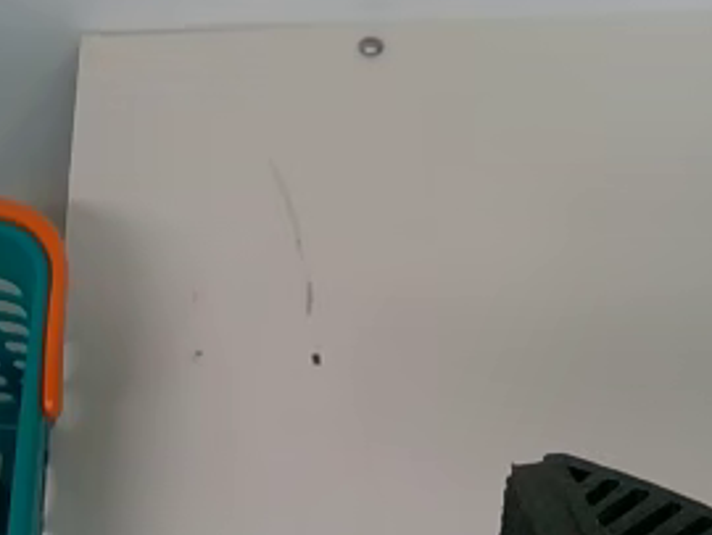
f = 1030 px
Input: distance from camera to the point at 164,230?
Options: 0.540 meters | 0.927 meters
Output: 0.540 meters
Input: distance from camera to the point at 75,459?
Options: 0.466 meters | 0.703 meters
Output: 0.466 meters
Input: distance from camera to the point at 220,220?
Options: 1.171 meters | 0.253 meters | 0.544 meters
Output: 0.544 meters
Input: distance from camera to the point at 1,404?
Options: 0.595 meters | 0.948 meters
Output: 0.595 meters
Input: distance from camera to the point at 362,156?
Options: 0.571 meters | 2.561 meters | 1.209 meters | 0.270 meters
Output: 0.571 meters
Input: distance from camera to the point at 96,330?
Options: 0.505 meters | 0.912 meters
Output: 0.505 meters
